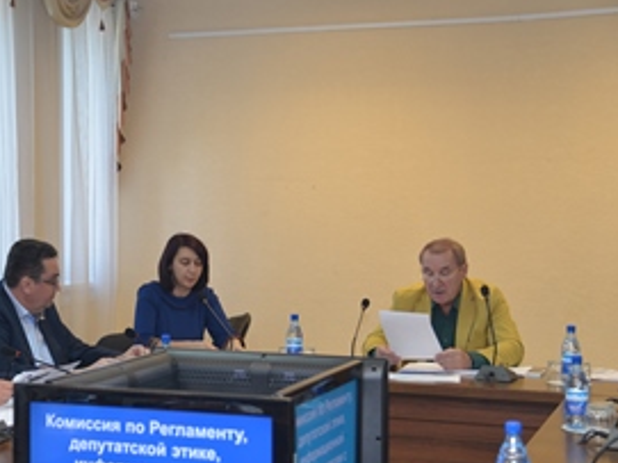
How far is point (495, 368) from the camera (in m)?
4.863
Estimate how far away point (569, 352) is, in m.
4.707
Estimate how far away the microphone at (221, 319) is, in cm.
541.1
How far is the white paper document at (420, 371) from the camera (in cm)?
500.0
